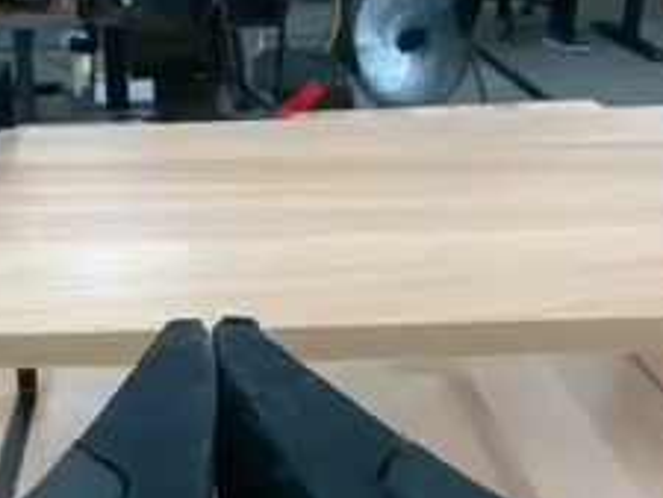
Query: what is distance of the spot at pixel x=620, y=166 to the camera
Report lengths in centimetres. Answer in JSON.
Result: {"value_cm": 39.7}
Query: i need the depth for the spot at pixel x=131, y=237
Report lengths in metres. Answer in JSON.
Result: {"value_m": 0.324}
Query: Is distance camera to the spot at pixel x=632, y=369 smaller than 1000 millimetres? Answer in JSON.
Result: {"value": true}
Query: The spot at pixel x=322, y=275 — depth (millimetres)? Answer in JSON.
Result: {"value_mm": 303}
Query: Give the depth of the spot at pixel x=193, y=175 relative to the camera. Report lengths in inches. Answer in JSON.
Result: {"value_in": 14.9}
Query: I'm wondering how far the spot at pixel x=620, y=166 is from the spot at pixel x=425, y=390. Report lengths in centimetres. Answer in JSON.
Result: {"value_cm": 17.1}
